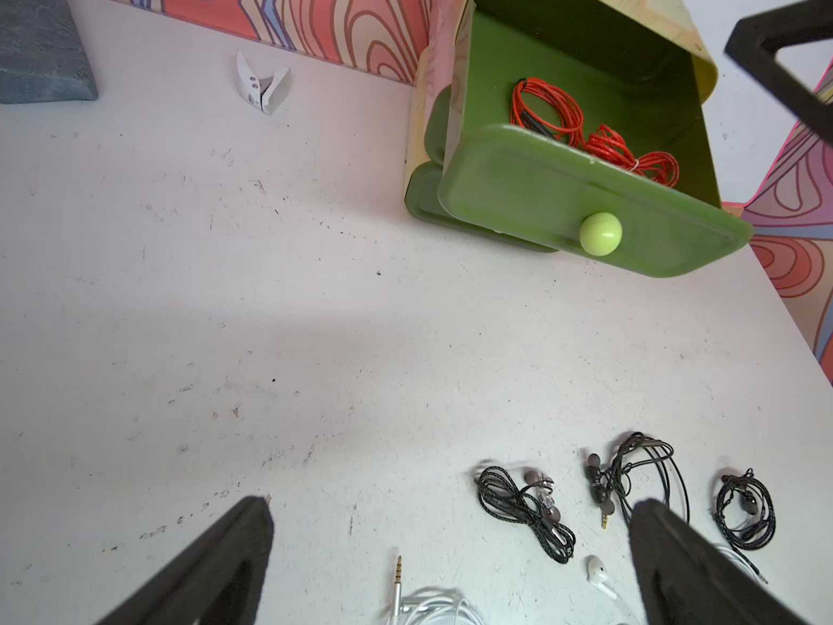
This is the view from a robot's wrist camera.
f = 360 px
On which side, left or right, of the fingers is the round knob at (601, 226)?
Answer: Right
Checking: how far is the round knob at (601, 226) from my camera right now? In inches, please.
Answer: 8in
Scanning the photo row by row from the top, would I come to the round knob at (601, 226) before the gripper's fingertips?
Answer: Yes
